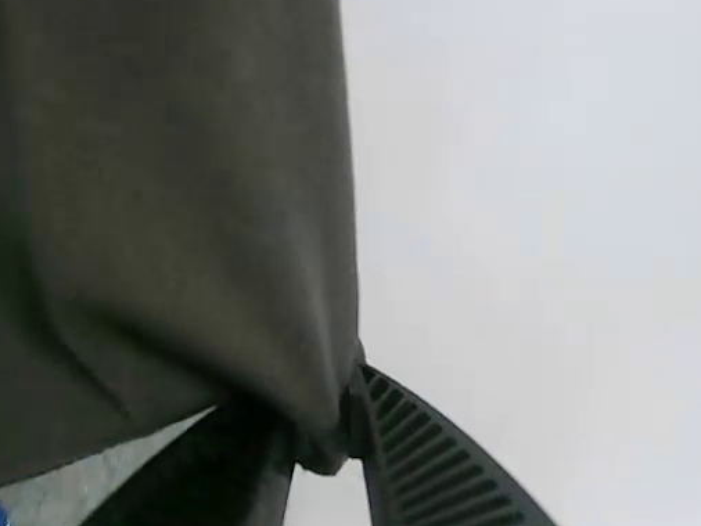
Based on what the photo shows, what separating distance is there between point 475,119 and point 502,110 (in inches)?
0.66

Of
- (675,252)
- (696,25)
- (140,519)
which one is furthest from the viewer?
(675,252)

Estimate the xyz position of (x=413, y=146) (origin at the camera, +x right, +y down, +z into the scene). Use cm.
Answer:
(4.0, -7.4, 39.4)

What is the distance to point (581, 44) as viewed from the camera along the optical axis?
1.170ft

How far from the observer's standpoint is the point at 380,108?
1.274 feet

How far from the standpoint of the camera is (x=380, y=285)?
1.434ft

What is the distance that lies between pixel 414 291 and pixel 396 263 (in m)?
0.025

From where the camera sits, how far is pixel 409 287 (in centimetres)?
43.6

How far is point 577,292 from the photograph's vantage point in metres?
0.418

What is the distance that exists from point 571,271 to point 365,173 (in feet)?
0.501

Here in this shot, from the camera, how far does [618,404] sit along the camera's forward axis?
44.6 cm

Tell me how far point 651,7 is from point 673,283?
175mm

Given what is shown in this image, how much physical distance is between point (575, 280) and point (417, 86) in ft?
0.546

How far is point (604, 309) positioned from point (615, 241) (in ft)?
0.162

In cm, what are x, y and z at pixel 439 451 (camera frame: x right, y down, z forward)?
(1.5, 3.1, 10.1)

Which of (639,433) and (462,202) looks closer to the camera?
(462,202)

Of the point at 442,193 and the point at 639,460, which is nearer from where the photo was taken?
the point at 442,193

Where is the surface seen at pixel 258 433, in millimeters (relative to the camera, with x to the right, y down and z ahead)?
(-16, 30, 109)

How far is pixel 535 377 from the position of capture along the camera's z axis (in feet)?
1.469

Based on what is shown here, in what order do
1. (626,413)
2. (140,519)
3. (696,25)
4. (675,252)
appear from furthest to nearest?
(626,413), (675,252), (696,25), (140,519)

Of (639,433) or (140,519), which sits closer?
(140,519)

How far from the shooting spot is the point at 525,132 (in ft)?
1.248

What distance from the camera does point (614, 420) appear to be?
451 millimetres
